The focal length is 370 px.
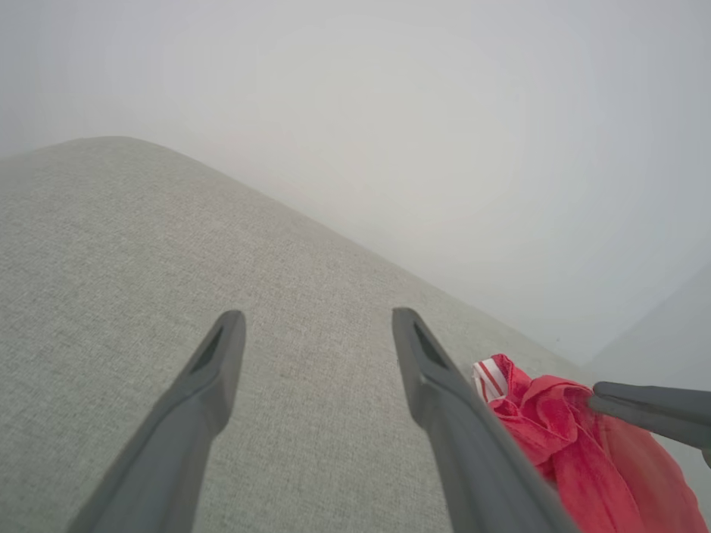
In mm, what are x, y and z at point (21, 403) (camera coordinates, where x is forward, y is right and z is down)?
(166, -164, 68)

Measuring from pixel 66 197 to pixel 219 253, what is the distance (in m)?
0.134

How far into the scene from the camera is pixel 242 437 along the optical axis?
20.2cm

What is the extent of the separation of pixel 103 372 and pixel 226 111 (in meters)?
0.427

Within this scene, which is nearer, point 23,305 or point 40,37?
point 23,305

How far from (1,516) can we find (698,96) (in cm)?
73.0

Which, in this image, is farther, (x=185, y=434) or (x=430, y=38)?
(x=430, y=38)

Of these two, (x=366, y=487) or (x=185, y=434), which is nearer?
(x=185, y=434)

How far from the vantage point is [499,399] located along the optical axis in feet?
0.942

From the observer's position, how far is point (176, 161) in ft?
1.365

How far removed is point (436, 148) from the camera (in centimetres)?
52.1

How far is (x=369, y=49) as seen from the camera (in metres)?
0.466

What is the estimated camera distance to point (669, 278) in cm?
59.5

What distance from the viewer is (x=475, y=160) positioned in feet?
1.725

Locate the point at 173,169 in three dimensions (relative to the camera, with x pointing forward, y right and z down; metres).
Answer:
(0.393, -0.202, -0.107)

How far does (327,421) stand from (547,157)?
18.40 inches

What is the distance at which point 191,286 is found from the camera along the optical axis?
263 millimetres

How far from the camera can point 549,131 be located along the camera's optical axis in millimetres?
502

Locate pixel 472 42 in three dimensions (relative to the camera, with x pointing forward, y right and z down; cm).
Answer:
(45.6, 14.2, -27.4)

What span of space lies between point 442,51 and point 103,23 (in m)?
0.454

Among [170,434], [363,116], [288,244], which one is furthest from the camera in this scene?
[363,116]

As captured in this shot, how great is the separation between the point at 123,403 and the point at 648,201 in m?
0.658

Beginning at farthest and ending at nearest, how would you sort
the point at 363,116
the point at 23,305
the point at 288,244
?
the point at 363,116 > the point at 288,244 > the point at 23,305
